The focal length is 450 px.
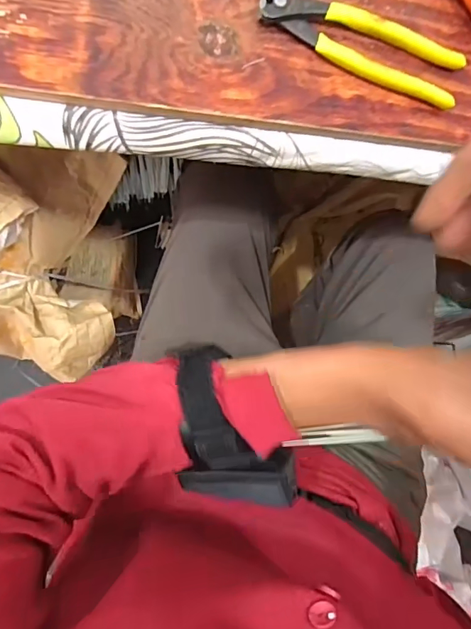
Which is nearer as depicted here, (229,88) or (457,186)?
(457,186)

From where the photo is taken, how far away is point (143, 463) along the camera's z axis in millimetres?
239

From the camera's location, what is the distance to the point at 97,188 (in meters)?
0.69

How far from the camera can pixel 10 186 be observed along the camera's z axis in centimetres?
54.6

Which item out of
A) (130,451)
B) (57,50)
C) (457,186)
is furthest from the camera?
(57,50)

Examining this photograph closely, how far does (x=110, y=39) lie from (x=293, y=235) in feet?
1.69

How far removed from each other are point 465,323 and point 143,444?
781mm

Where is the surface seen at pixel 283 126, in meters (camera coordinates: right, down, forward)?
(0.038, -0.145, 0.337)

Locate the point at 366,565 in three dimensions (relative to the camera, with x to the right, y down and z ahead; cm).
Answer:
(8.2, 15.4, 27.5)

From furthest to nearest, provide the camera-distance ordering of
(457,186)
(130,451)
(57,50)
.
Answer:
(57,50)
(130,451)
(457,186)

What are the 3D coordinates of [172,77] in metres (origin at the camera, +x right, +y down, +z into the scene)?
(-0.046, -0.176, 0.329)

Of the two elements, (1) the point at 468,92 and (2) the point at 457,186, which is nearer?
(2) the point at 457,186

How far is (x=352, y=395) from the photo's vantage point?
0.22 m

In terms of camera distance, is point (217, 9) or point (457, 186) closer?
point (457, 186)

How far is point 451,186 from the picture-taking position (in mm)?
203

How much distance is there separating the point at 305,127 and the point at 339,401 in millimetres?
222

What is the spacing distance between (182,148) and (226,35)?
0.09m

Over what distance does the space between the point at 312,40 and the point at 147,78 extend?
0.421 ft

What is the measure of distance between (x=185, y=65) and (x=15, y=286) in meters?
0.52

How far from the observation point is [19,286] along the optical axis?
0.73 meters

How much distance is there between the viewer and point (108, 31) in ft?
1.07

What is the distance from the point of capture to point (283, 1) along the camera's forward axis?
324mm

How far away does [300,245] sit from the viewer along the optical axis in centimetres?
80.8
